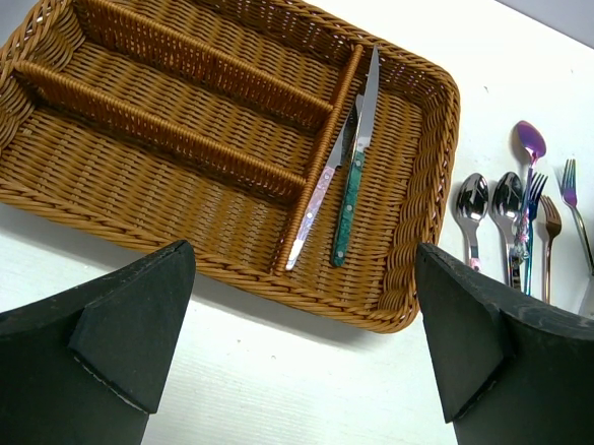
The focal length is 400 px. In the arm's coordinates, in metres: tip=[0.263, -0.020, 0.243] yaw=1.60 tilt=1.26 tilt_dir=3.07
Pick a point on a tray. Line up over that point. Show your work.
Tray: pixel (177, 94)
Going straight down, the gripper lands at: (233, 310)
Error right in the picture ≈ -0.074 m
Error up in the picture ≈ 0.206 m
Picture right, in the arm's axes = (cos(yaw), sin(yaw)) = (cos(1.60), sin(1.60)) = (-0.029, 1.000)
Picture up, in the arm's axes = (-sin(yaw), cos(yaw)) = (-1.000, -0.029)
Move = error right × picture right + error up × picture up = -0.074 × (-0.029, 1.000) + 0.206 × (-1.000, -0.029) = (-0.204, -0.080) m
Target = tip + move = (0.263, -0.020) + (-0.204, -0.080) = (0.059, -0.100) m
Length of the move = √((-0.204)² + (-0.080)²) = 0.219 m
Lined up before moving (within 0.02 m)? 0.219 ≥ 0.02, so no
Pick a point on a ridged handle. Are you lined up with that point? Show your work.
Ridged handle: pixel (346, 216)
Going straight down, the gripper lands at: (233, 310)
Error right in the picture ≈ 0.099 m
Error up in the picture ≈ 0.089 m
Picture right, in the arm's axes = (cos(yaw), sin(yaw)) = (cos(1.60), sin(1.60)) = (-0.029, 1.000)
Picture up, in the arm's axes = (-sin(yaw), cos(yaw)) = (-1.000, -0.029)
Move = error right × picture right + error up × picture up = 0.099 × (-0.029, 1.000) + 0.089 × (-1.000, -0.029) = (-0.092, 0.096) m
Target = tip + move = (0.263, -0.020) + (-0.092, 0.096) = (0.171, 0.076) m
Length of the move = √((-0.092)² + 0.096²) = 0.133 m
Lined up (within 0.02 m)? 0.133 ≥ 0.02, so no
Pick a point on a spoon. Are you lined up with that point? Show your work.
Spoon: pixel (509, 193)
Going straight down, the gripper lands at: (233, 310)
Error right in the picture ≈ 0.300 m
Error up in the picture ≈ 0.138 m
Picture right, in the arm's axes = (cos(yaw), sin(yaw)) = (cos(1.60), sin(1.60)) = (-0.029, 1.000)
Picture up, in the arm's axes = (-sin(yaw), cos(yaw)) = (-1.000, -0.029)
Move = error right × picture right + error up × picture up = 0.300 × (-0.029, 1.000) + 0.138 × (-1.000, -0.029) = (-0.147, 0.296) m
Target = tip + move = (0.263, -0.020) + (-0.147, 0.296) = (0.116, 0.276) m
Length of the move = √((-0.147)² + 0.296²) = 0.330 m
Lined up (within 0.02 m)? 0.330 ≥ 0.02, so no
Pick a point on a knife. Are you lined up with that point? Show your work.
Knife: pixel (361, 137)
Going straight down, the gripper lands at: (233, 310)
Error right in the picture ≈ 0.110 m
Error up in the picture ≈ 0.171 m
Picture right, in the arm's axes = (cos(yaw), sin(yaw)) = (cos(1.60), sin(1.60)) = (-0.029, 1.000)
Picture up, in the arm's axes = (-sin(yaw), cos(yaw)) = (-1.000, -0.029)
Move = error right × picture right + error up × picture up = 0.110 × (-0.029, 1.000) + 0.171 × (-1.000, -0.029) = (-0.174, 0.105) m
Target = tip + move = (0.263, -0.020) + (-0.174, 0.105) = (0.089, 0.085) m
Length of the move = √((-0.174)² + 0.105²) = 0.203 m
Lined up (within 0.02 m)? 0.203 ≥ 0.02, so no
